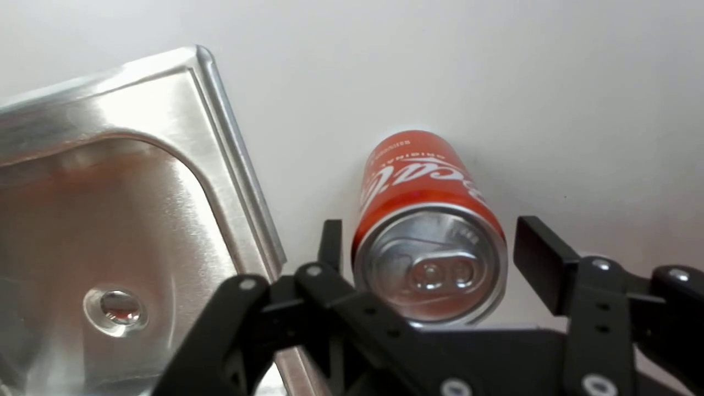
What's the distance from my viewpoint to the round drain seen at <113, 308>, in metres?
0.290 m or so.
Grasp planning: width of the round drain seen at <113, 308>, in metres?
0.046 m or so.
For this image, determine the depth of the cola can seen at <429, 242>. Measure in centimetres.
14.2 cm, roughly.
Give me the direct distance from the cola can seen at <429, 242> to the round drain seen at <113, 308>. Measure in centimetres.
approx 25.7 cm
